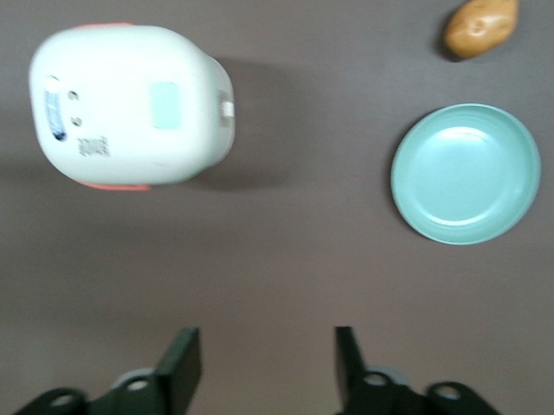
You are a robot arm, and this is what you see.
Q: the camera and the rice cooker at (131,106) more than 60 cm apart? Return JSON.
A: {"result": false}
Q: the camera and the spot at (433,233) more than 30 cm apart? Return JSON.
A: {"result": true}
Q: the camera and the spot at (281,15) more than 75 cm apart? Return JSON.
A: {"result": false}
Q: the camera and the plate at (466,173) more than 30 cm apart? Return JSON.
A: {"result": true}
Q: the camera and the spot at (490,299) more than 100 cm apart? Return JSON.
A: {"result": false}
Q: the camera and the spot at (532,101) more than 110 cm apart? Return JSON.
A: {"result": false}
